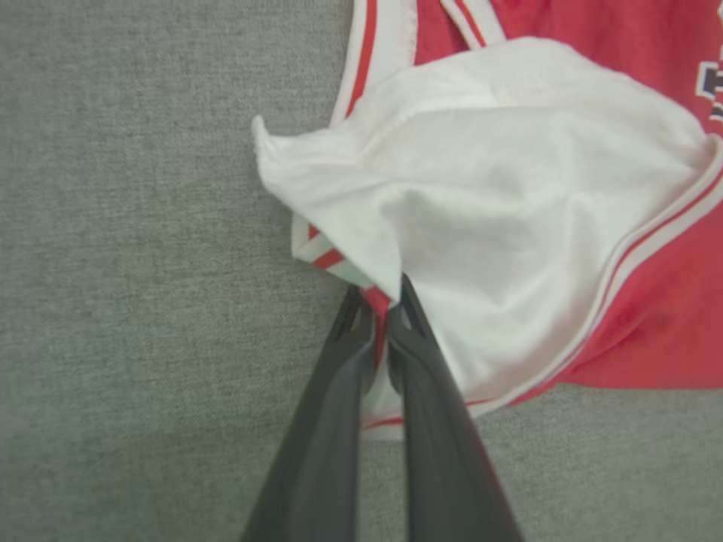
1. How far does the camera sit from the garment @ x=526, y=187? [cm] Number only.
10.0
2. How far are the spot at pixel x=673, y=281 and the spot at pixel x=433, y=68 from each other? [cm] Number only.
11.0
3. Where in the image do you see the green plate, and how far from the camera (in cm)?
no green plate visible
